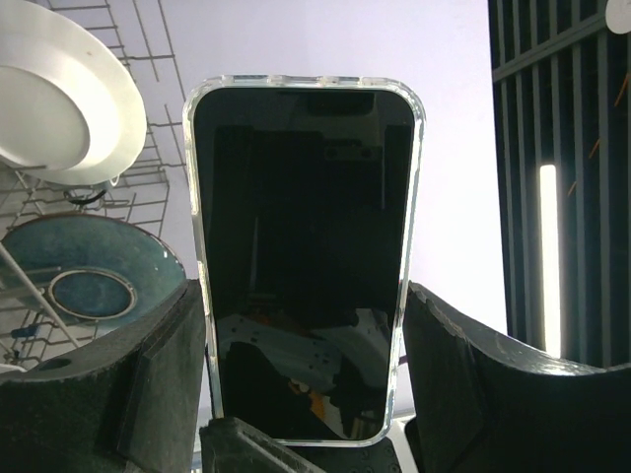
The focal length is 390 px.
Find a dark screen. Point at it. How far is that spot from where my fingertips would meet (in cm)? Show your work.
Where the fingertips would meet: at (307, 286), depth ~ 14.9 cm
Dark screen: at (301, 247), depth ~ 13.9 cm
Forward = object depth - fingertip depth = 13.9 - 14.9 = -1.0 cm
Right of the fingertips ~ -0.2 cm
Down from the fingertips ~ -1.5 cm
Straight-line distance = sqrt(forward**2 + right**2 + down**2) = sqrt((-1.0)**2 + (-0.2)**2 + (-1.5)**2) = 1.8 cm
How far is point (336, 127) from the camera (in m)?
0.124
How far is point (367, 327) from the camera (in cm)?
15.2
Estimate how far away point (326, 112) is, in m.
0.122
